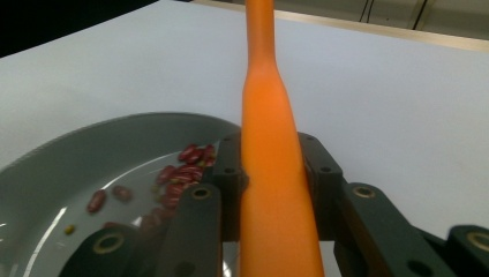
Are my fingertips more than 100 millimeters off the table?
no
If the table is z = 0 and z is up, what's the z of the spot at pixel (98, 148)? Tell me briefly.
Its height is 20 millimeters.
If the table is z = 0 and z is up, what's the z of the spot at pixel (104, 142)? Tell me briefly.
It's 22 millimeters up.
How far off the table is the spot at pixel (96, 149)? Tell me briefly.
It's 19 millimeters up.
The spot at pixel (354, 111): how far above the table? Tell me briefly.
Its height is 0 millimeters.
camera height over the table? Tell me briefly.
It's 137 millimeters up.
